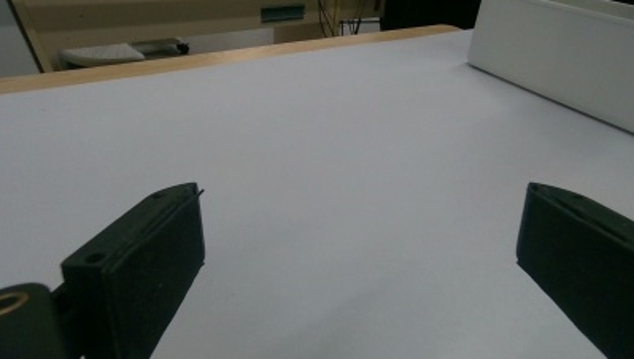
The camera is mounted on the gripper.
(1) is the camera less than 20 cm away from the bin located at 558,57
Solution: No.
